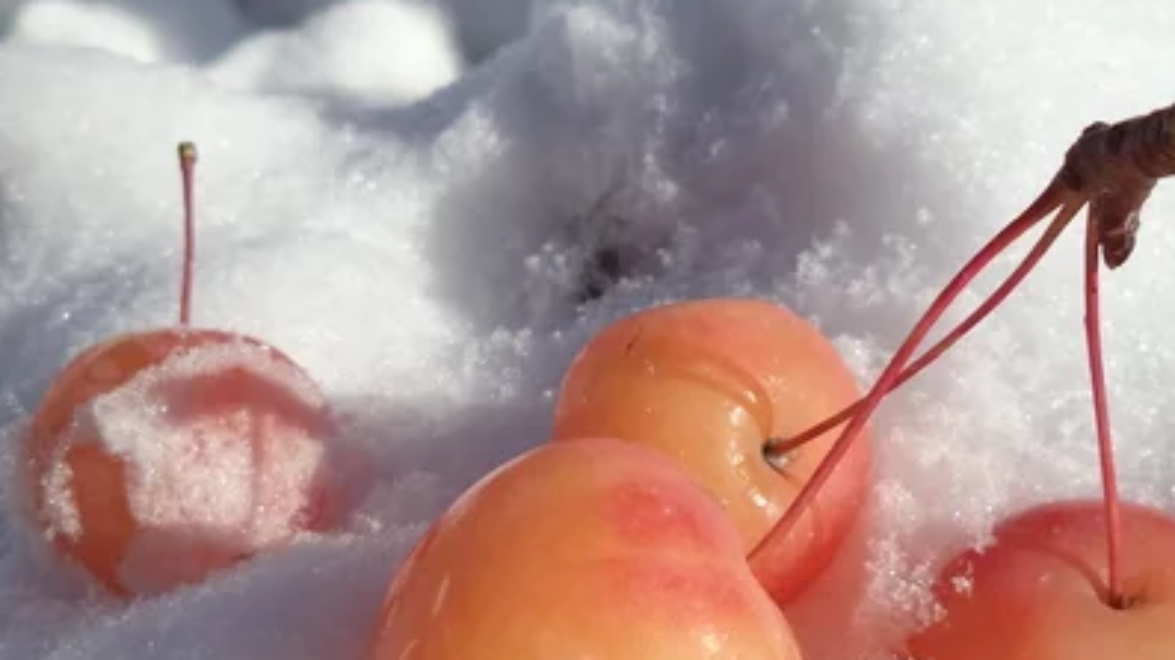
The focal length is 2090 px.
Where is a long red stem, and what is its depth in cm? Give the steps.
Position in the image: (1102, 409)
Edges: (1087, 208), (1117, 605)
Size in pixels = sqrt((1117 - 1087)**2 + (605 - 208)**2) = 398 px
Real size ~ 2.3 cm
Depth = focal length * real size / size in pixels = 2090 * 2.3 / 398 = 12.1 cm
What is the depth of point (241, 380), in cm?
14.9
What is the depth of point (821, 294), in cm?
15.9
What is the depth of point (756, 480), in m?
0.132
